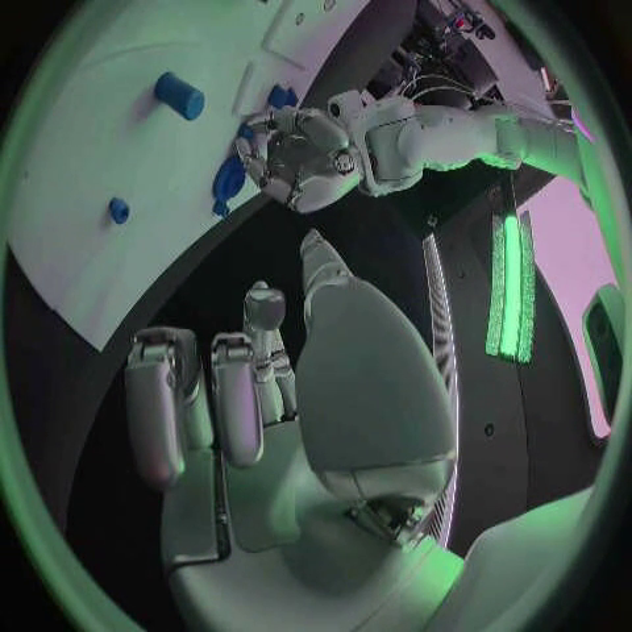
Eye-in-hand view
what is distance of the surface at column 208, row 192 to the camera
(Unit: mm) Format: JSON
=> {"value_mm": 198}
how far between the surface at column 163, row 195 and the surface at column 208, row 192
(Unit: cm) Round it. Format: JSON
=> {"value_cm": 8}
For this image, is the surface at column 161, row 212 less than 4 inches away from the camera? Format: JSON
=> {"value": false}
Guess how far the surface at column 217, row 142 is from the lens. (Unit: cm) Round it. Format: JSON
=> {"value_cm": 15}
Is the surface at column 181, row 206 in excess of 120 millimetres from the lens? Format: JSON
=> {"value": true}
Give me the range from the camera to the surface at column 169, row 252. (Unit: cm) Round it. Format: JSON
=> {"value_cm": 19}
